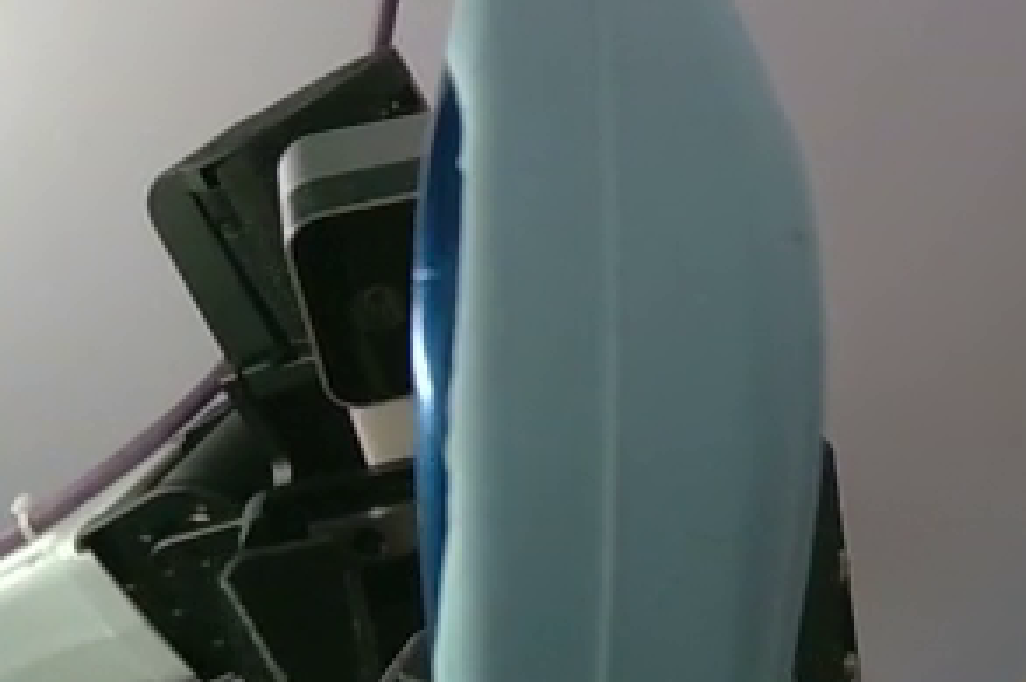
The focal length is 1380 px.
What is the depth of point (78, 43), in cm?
79.1
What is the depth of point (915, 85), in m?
0.787
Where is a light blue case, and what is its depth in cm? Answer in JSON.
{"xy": [618, 330], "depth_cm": 5.3}
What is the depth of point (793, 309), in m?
0.056
